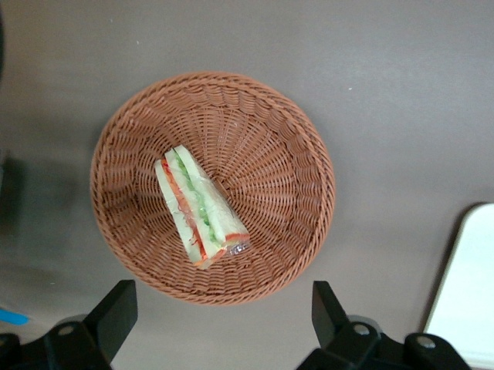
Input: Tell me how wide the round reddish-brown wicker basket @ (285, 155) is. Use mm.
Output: 293 millimeters
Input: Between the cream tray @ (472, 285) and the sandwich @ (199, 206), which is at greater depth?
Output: the cream tray
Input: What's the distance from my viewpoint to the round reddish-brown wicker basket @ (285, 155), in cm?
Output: 38.3 centimeters
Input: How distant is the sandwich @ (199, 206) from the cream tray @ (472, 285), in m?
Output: 0.418 meters
